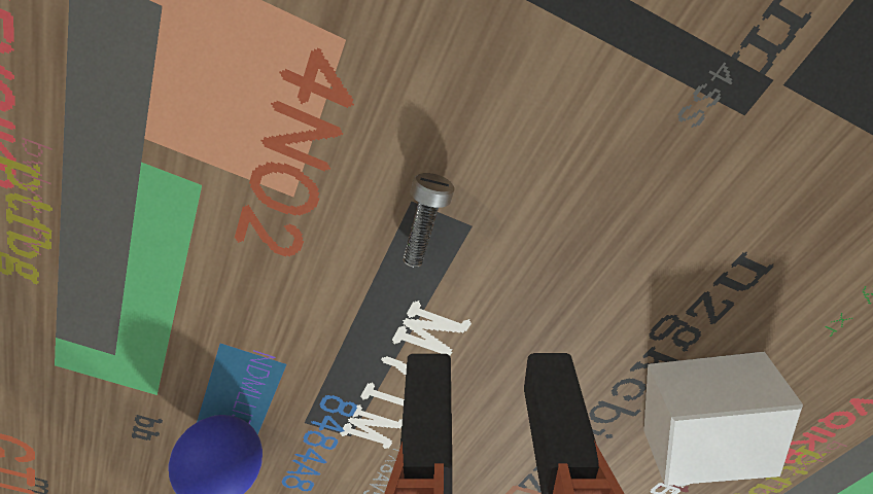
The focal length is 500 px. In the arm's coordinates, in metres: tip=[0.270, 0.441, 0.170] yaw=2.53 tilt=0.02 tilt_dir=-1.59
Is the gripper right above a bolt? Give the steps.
Bolt: at (429, 200)
Where the gripper would land: (474, 207)
Error right in the picture ≈ -0.017 m
Error up in the picture ≈ 0.012 m
Picture right, in the arm's axes = (cos(yaw), sin(yaw)) = (cos(2.53), sin(2.53)) = (-0.819, 0.574)
Picture up, in the arm's axes = (-sin(yaw), cos(yaw)) = (-0.574, -0.819)
Move = error right * picture right + error up * picture up = -0.017 * (-0.819, 0.574) + 0.012 * (-0.574, -0.819) = (0.007, -0.020) m
New position = tip + move = (0.270, 0.441) + (0.007, -0.020) = (0.277, 0.421) m
Distance to move = sqrt(0.007^2 + (-0.020)^2) = 0.021 m
Lined up (within 0.02 m)? 0.021 >= 0.02, so no
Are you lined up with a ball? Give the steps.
Ball: at (215, 457)
Where the gripper would land: (474, 207)
Error right in the picture ≈ -0.118 m
Error up in the picture ≈ -0.113 m
Picture right, in the arm's axes = (cos(yaw), sin(yaw)) = (cos(2.53), sin(2.53)) = (-0.819, 0.574)
Picture up, in the arm's axes = (-sin(yaw), cos(yaw)) = (-0.574, -0.819)
Move = error right * picture right + error up * picture up = -0.118 * (-0.819, 0.574) + (-0.113) * (-0.574, -0.819) = (0.162, 0.025) m
New position = tip + move = (0.270, 0.441) + (0.162, 0.025) = (0.432, 0.466) m
Distance to move = sqrt(0.162^2 + 0.025^2) = 0.164 m
Lined up (within 0.02 m)? 0.164 >= 0.02, so no
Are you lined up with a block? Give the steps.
Block: at (719, 418)
Where the gripper would land: (474, 207)
Error right in the picture ≈ 0.101 m
Error up in the picture ≈ -0.082 m
Picture right, in the arm's axes = (cos(yaw), sin(yaw)) = (cos(2.53), sin(2.53)) = (-0.819, 0.574)
Picture up, in the arm's axes = (-sin(yaw), cos(yaw)) = (-0.574, -0.819)
Move = error right * picture right + error up * picture up = 0.101 * (-0.819, 0.574) + (-0.082) * (-0.574, -0.819) = (-0.036, 0.125) m
New position = tip + move = (0.270, 0.441) + (-0.036, 0.125) = (0.234, 0.566) m
Distance to move = sqrt((-0.036)^2 + 0.125^2) = 0.130 m
Lined up (within 0.02 m)? 0.130 >= 0.02, so no
